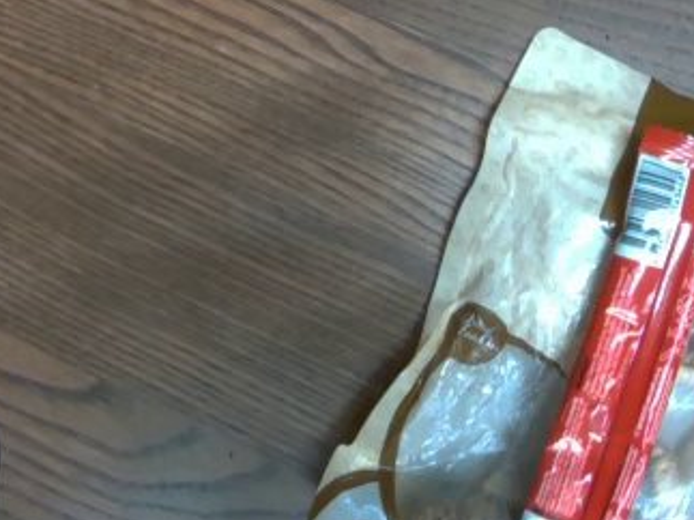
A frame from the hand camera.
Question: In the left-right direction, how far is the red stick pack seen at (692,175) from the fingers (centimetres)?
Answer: right by 10.4 cm

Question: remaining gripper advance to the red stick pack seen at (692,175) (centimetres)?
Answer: 12.5 cm

